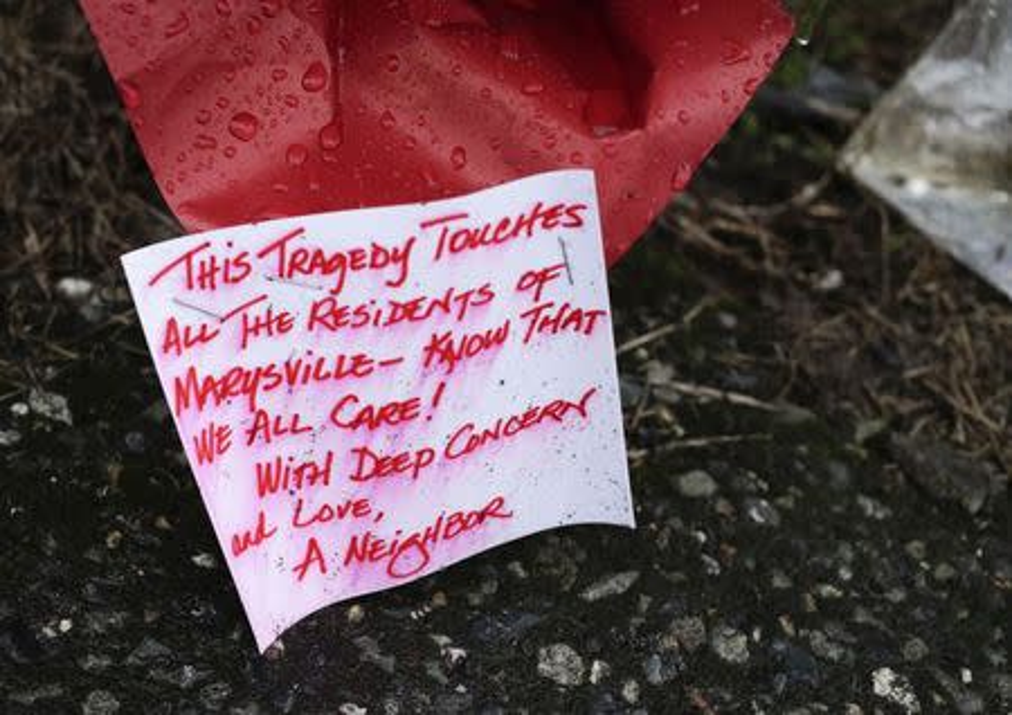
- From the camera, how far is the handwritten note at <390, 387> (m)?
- 0.477 m, roughly.
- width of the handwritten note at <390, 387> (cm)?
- My estimate is 10.0 cm.
